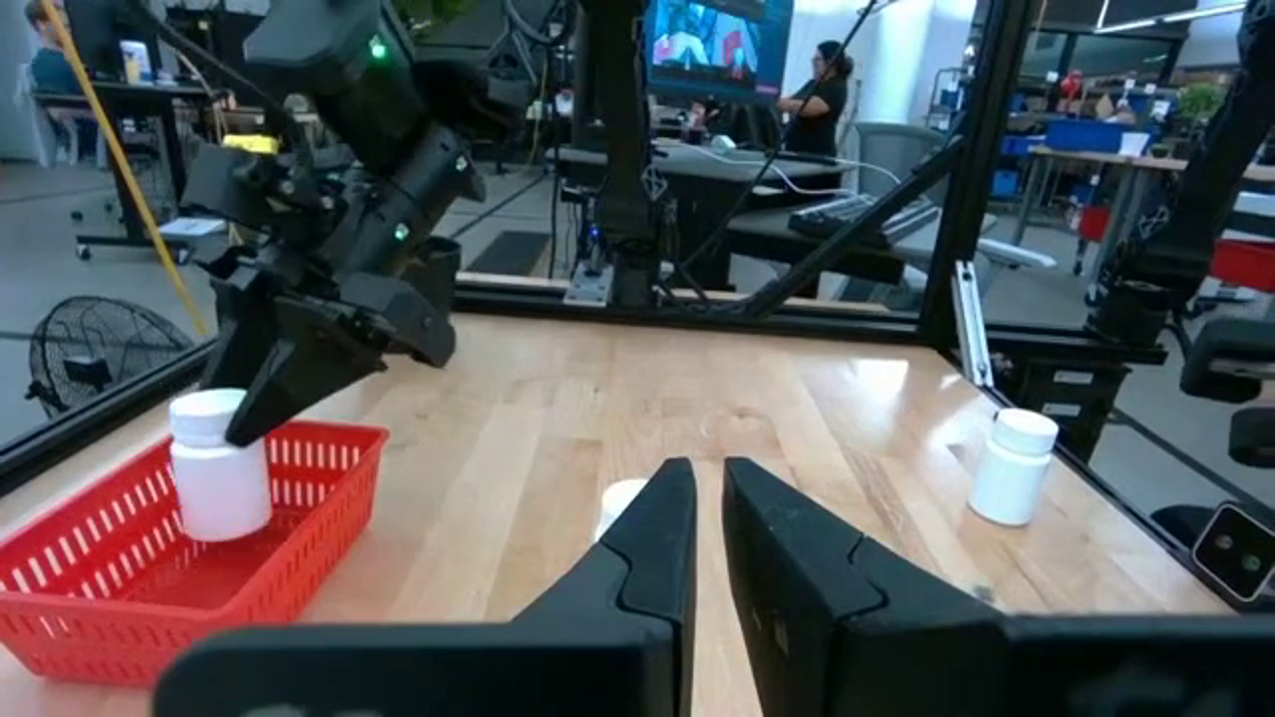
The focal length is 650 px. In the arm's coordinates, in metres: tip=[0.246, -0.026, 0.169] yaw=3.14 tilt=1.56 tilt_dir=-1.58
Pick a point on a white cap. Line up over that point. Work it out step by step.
White cap: pixel (1024, 431)
Spot straight below the gripper: below the picture
Offset right in the picture ≈ 0.241 m
Offset up in the picture ≈ 0.268 m
Picture right, in the arm's axes = (cos(yaw), sin(yaw)) = (cos(3.14), sin(3.14)) = (-1.000, 0.002)
Picture up, in the arm's axes = (-sin(yaw), cos(yaw)) = (-0.002, -1.000)
Move = offset right × picture right + offset up × picture up = 0.241 × (-1.000, 0.002) + 0.268 × (-0.002, -1.000) = (-0.242, -0.268) m
Goal = tip + move = (0.246, -0.026) + (-0.242, -0.268) = (0.004, -0.294) m
Distance to move = √((-0.242)² + (-0.268)²) = 0.361 m
Lined up before moving (within 0.02 m)? 0.361 ≥ 0.02, so no
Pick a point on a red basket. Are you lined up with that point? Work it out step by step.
Red basket: pixel (196, 586)
Spot straight below the gripper: below the picture
Offset right in the picture ≈ -0.218 m
Offset up in the picture ≈ 0.164 m
Picture right, in the arm's axes = (cos(yaw), sin(yaw)) = (cos(3.14), sin(3.14)) = (-1.000, 0.002)
Picture up, in the arm's axes = (-sin(yaw), cos(yaw)) = (-0.002, -1.000)
Move = offset right × picture right + offset up × picture up = -0.218 × (-1.000, 0.002) + 0.164 × (-0.002, -1.000) = (0.218, -0.164) m
Goal = tip + move = (0.246, -0.026) + (0.218, -0.164) = (0.464, -0.190) m
Distance to move = √(0.218² + (-0.164)²) = 0.273 m
Lined up (within 0.02 m)? 0.273 ≥ 0.02, so no
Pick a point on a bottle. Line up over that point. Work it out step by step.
Bottle: pixel (220, 469)
Spot straight below the gripper: below the picture
Offset right in the picture ≈ -0.204 m
Offset up in the picture ≈ 0.175 m
Picture right, in the arm's axes = (cos(yaw), sin(yaw)) = (cos(3.14), sin(3.14)) = (-1.000, 0.002)
Picture up, in the arm's axes = (-sin(yaw), cos(yaw)) = (-0.002, -1.000)
Move = offset right × picture right + offset up × picture up = -0.204 × (-1.000, 0.002) + 0.175 × (-0.002, -1.000) = (0.204, -0.175) m
Goal = tip + move = (0.246, -0.026) + (0.204, -0.175) = (0.450, -0.201) m
Distance to move = √(0.204² + (-0.175)²) = 0.269 m
Lined up before moving (within 0.02 m)? 0.269 ≥ 0.02, so no
